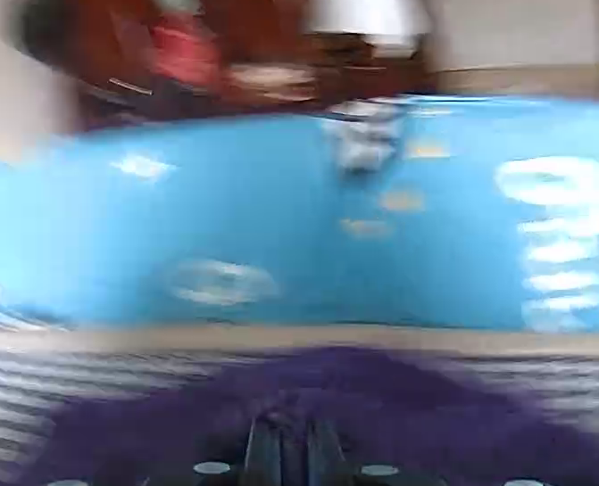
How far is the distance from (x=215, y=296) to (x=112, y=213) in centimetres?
13.1

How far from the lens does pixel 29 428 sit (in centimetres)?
46.4

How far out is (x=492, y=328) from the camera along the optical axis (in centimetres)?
50.0

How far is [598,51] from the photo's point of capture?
12.790 ft

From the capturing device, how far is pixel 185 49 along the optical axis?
1809 millimetres

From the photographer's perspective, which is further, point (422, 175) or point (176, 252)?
point (176, 252)

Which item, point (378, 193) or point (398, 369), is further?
point (378, 193)

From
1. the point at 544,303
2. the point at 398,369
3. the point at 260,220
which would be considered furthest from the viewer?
the point at 260,220

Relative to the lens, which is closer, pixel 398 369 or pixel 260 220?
pixel 398 369

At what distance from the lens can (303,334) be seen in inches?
20.94

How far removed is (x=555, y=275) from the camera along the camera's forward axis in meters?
0.484

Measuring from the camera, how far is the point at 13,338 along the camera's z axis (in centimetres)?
60.4

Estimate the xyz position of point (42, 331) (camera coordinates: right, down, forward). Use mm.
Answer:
(-250, 84, 610)

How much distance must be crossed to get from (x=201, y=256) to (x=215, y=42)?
1359 millimetres

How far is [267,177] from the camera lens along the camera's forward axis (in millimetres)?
551

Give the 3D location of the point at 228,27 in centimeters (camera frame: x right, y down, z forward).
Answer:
(-19.2, -59.8, 176.7)

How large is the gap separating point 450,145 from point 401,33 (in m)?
1.616

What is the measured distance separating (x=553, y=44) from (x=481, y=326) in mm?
3955

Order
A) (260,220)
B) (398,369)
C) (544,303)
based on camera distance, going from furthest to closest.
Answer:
(260,220) → (544,303) → (398,369)

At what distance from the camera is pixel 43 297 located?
2.104ft

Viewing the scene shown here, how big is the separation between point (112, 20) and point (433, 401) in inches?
65.09

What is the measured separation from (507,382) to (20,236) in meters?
0.492

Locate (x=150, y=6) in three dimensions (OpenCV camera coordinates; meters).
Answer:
(-0.415, -0.672, 1.765)
